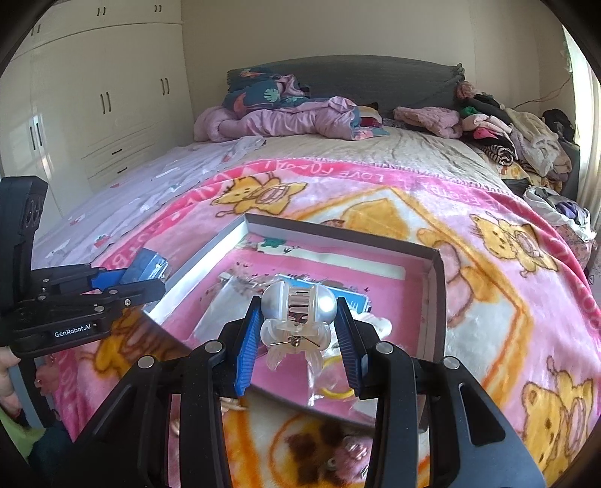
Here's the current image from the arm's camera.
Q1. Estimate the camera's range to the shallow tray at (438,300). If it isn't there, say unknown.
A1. Approx. 215 mm

